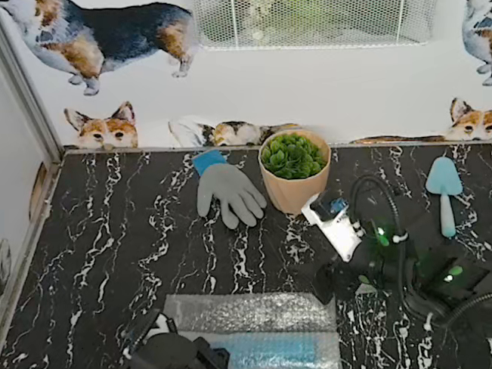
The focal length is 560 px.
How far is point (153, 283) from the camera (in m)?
1.024
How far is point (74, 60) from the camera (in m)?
1.105
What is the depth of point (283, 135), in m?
1.107
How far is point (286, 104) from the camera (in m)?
1.211
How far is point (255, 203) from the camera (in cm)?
111.4
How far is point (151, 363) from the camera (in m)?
0.594
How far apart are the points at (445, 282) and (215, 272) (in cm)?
51.6
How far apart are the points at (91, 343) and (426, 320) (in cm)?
59.8
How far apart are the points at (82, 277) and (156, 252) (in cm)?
13.9
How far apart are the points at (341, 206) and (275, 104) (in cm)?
54.8
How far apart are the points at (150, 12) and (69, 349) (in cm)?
60.7
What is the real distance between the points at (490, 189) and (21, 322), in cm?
92.0
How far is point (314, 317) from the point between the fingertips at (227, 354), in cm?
19.3
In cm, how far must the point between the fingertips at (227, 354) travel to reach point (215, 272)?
24.6
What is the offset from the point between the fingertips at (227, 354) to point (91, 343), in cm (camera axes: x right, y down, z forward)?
-24.7, 2.0, 13.4
